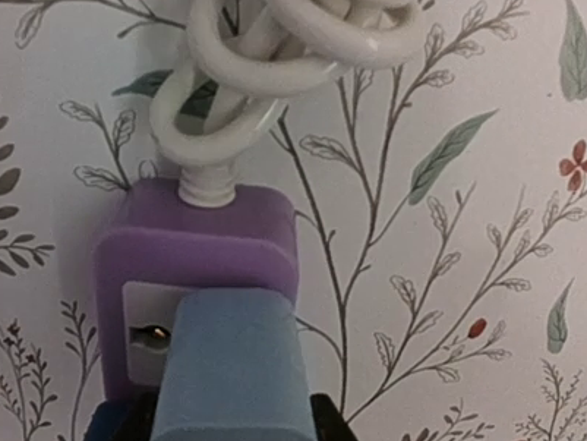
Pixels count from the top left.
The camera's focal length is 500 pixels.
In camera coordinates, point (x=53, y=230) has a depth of 14.0 cm.
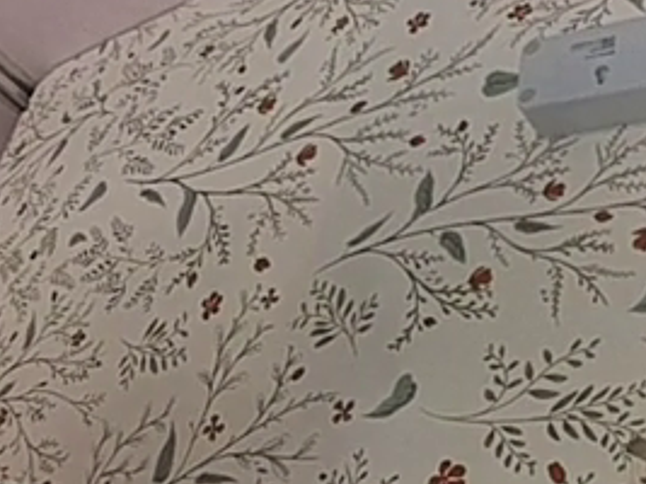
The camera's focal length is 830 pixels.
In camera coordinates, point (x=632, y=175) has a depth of 34.6 cm.
